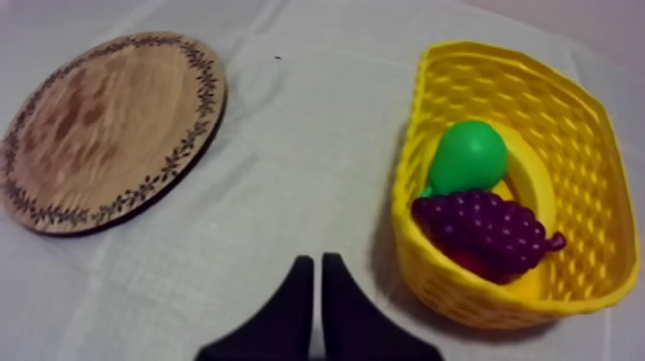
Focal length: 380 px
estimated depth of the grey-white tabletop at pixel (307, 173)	33 cm
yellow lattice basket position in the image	(585, 134)
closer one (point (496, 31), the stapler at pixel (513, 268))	Stapler not visible
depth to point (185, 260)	28 cm
